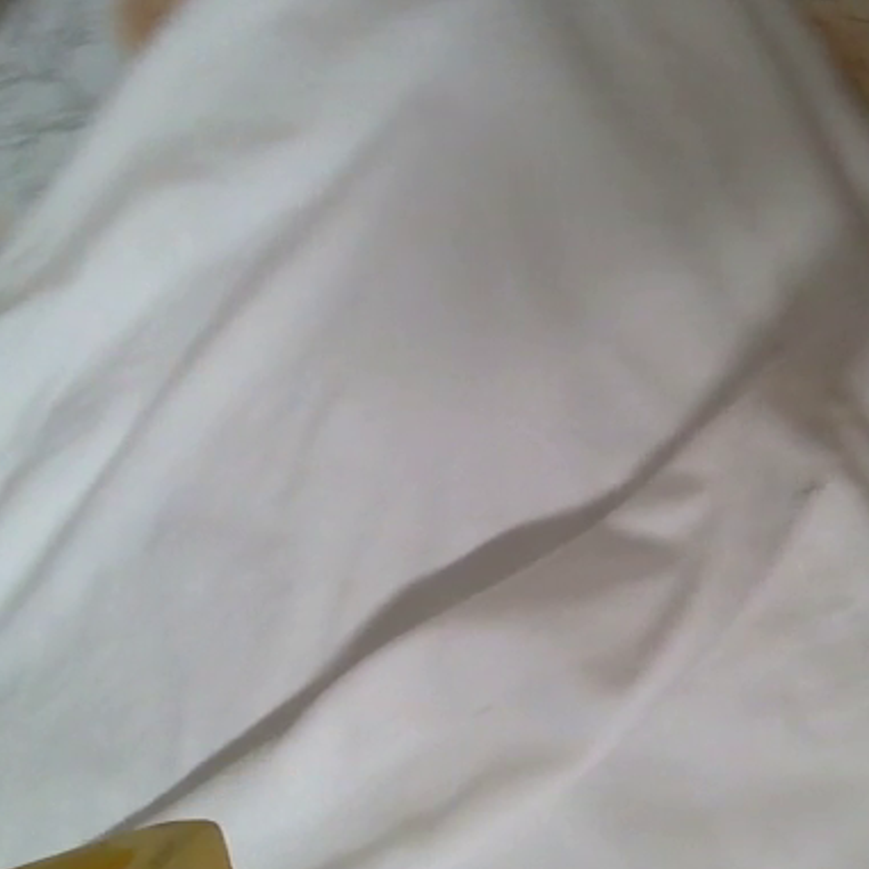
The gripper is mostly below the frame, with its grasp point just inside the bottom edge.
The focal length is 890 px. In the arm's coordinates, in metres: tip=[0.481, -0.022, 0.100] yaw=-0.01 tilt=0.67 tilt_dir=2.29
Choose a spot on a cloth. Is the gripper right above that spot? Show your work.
Cloth: at (468, 473)
Where the gripper would land: (768, 718)
Offset right in the image ≈ -0.066 m
Offset up in the image ≈ 0.051 m
Image right, in the arm's axes = (cos(yaw), sin(yaw)) = (cos(-0.01), sin(-0.01)) = (1.000, -0.010)
Image up, in the arm's axes = (-sin(yaw), cos(yaw)) = (0.010, 1.000)
Move = offset right · image right + offset up · image up = -0.066 · (1.000, -0.010) + 0.051 · (0.010, 1.000) = (-0.065, 0.052) m
Target = tip + move = (0.481, -0.022) + (-0.065, 0.052) = (0.416, 0.030) m
Length of the move = √((-0.065)² + 0.052²) = 0.083 m
Lined up (within 0.02 m)? 0.083 ≥ 0.02, so no
